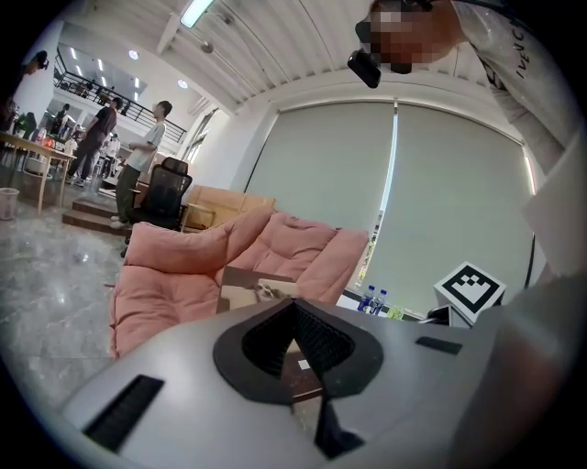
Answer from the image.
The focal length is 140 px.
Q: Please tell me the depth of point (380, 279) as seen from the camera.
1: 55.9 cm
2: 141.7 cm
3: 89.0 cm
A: 3: 89.0 cm
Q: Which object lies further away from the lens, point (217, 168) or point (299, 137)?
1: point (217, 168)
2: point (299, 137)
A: 1: point (217, 168)
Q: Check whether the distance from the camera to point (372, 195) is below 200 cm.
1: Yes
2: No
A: 1: Yes
